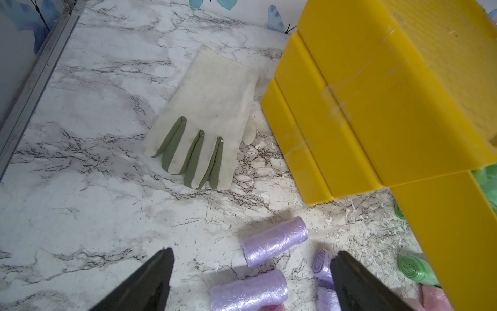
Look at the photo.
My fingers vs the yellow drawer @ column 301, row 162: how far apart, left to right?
right 0.080 m
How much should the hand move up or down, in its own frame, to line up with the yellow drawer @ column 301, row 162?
down 0.043 m
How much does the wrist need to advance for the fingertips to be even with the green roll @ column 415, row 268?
approximately 0.122 m
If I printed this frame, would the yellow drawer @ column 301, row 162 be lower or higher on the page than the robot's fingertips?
higher
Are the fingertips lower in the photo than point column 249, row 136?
yes
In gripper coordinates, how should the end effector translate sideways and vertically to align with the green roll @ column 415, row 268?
right 0.279 m / down 0.201 m
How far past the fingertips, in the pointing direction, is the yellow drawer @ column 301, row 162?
approximately 0.183 m
